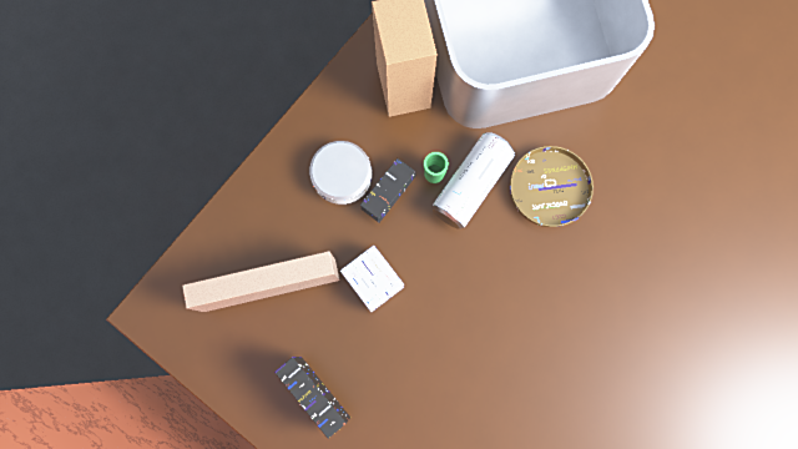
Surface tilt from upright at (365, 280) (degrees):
90
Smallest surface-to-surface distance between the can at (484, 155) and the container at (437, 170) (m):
0.011
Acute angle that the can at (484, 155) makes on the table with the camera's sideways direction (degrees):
55
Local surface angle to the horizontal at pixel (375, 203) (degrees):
0
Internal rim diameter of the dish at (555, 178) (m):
0.112
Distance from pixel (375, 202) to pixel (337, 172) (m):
0.068
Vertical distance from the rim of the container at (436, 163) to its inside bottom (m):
0.047
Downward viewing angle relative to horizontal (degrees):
80
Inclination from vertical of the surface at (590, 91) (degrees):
0
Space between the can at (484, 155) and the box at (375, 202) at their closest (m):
0.045
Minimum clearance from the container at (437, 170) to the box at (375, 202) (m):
0.012
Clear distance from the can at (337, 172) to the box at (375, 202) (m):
0.010
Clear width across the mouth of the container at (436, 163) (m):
0.027
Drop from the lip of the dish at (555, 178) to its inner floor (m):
0.014
